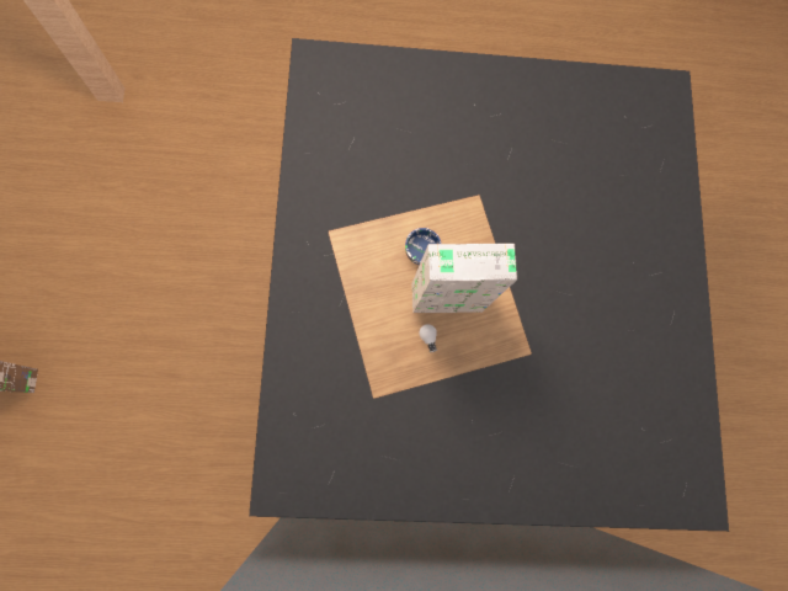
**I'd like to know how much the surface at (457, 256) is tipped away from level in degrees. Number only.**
0

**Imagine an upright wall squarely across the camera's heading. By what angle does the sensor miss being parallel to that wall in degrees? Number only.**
76

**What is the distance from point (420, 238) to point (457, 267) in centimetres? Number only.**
27.8

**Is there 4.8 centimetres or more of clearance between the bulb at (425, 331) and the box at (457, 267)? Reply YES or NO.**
NO

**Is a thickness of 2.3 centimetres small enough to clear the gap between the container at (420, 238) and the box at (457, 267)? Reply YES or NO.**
YES

